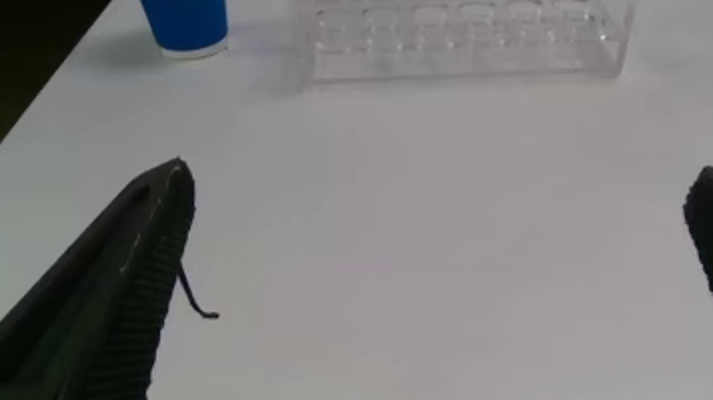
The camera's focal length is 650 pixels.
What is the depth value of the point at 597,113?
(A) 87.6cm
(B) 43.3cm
B

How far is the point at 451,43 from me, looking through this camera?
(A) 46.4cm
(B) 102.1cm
A

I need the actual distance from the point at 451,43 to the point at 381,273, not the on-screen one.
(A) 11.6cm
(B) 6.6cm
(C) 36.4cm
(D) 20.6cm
D

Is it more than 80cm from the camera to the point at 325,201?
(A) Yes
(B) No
B

